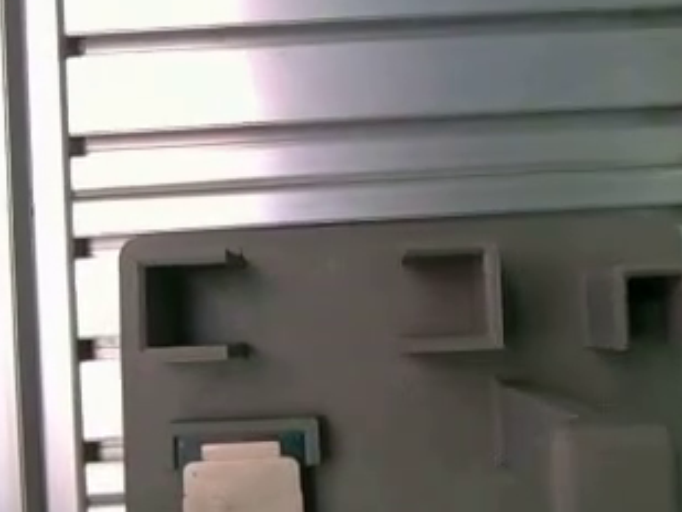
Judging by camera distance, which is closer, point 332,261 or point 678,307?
point 678,307

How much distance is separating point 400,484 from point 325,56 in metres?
0.170

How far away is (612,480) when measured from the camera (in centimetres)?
19.3

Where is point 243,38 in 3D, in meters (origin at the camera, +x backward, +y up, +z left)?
(-0.351, 0.086, 0.038)

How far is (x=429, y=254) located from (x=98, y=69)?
0.504ft

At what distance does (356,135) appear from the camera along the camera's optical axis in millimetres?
348

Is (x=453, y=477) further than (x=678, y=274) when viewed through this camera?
Yes

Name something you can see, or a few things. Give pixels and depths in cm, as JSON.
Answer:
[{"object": "cpu", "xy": [246, 510], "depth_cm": 31.7}, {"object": "fixture", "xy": [407, 387], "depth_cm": 33.4}]

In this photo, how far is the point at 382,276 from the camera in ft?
1.106

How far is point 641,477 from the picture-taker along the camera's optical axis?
0.632 ft

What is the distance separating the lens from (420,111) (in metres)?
0.347

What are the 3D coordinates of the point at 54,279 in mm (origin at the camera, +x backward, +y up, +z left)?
(-346, -9, 112)

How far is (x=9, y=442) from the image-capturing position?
34.2 cm

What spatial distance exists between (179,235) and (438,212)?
0.332 ft

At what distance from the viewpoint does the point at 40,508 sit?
34.3 centimetres

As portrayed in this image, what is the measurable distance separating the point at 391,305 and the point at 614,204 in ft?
0.320

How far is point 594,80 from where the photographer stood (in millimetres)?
346

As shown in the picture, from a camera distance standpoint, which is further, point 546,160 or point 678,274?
point 546,160
